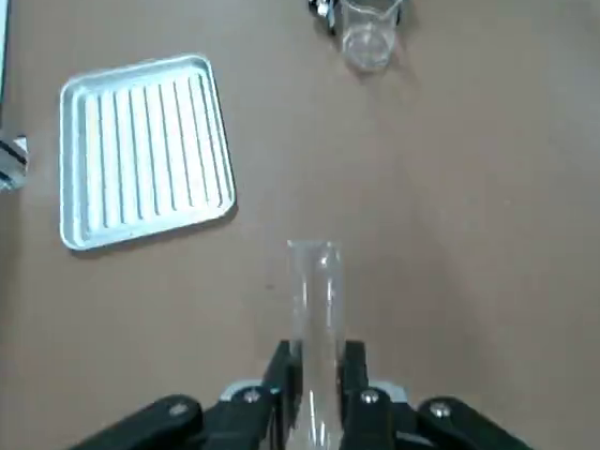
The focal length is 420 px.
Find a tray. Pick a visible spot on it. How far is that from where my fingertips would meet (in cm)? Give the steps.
Where the fingertips would meet: at (322, 363), depth ≈ 15.6 cm
Tray: at (147, 150), depth ≈ 51.8 cm
Ahead = object depth − fingertip depth = 51.8 − 15.6 = 36.2 cm
Right of the fingertips ≈ -23.9 cm
Down from the fingertips ≈ -14.9 cm
Straight-line distance = √(ahead² + right² + down²) = √(36.2² + (-23.9)² + (-14.9)²) = 45.9 cm
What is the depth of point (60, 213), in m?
0.483
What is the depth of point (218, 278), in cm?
45.8
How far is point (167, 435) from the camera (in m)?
0.096
